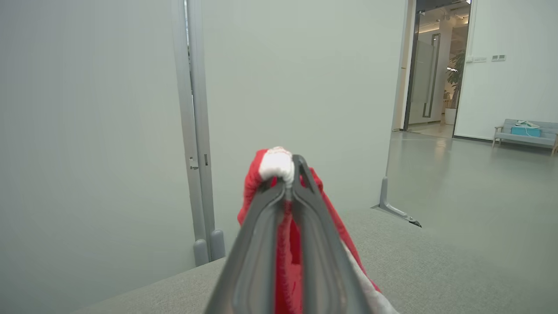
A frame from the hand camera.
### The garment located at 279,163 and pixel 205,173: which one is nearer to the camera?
the garment located at 279,163

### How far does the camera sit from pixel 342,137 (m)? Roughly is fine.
0.92 m

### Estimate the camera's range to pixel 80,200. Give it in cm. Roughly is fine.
47 cm

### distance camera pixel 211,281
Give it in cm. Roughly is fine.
33 cm

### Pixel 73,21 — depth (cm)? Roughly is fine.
40 cm

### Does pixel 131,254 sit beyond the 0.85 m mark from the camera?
no

